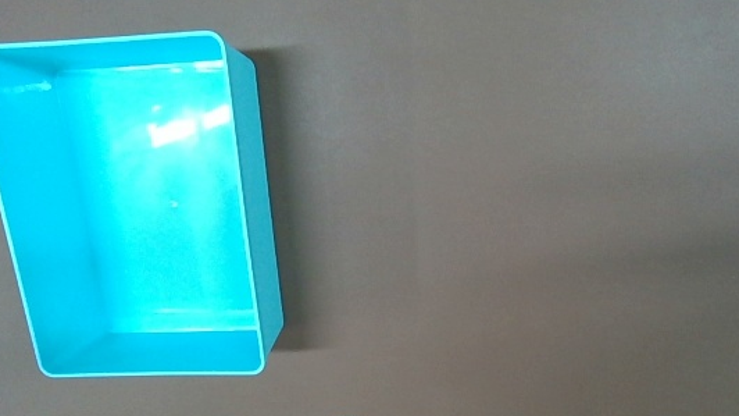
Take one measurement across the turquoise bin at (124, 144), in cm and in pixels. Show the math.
Actual span ≈ 32.5 cm
Edges: (107, 38), (145, 374)
Span in the image = √((145 - 107)² + (374 - 38)²) = 338 px
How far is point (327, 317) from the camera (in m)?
0.627
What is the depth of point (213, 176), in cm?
59.1
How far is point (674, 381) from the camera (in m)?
0.625
